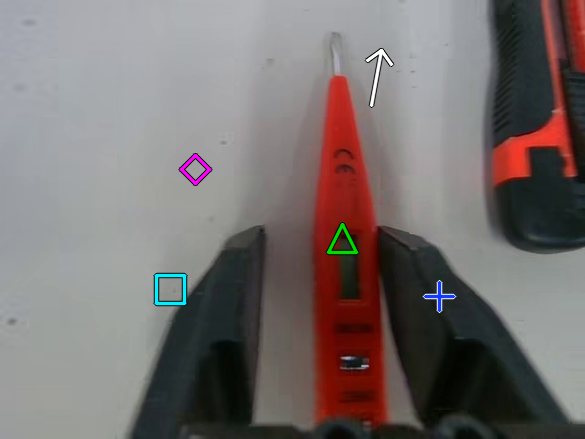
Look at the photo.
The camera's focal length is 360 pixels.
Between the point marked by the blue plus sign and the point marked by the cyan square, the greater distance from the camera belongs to the point marked by the cyan square.
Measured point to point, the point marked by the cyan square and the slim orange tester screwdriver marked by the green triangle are 4.9 cm apart.
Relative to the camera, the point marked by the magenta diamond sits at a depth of 10.6 cm.
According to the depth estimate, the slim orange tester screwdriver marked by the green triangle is 9.9 cm from the camera.
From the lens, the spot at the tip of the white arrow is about 11.7 cm away.
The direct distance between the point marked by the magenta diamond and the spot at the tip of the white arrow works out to 7.1 cm.
